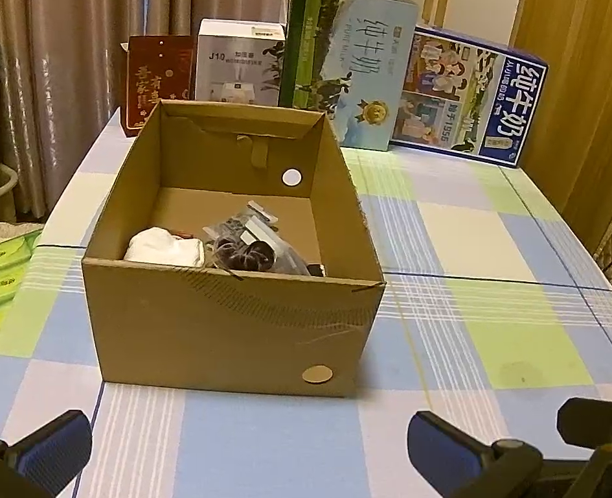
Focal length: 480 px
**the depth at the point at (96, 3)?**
140.9 cm

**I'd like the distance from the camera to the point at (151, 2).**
140.7 cm

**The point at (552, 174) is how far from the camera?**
105.5 cm

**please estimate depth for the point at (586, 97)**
94.2 cm

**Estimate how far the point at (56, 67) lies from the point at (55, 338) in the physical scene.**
146.8 cm

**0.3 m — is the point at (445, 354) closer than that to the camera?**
no

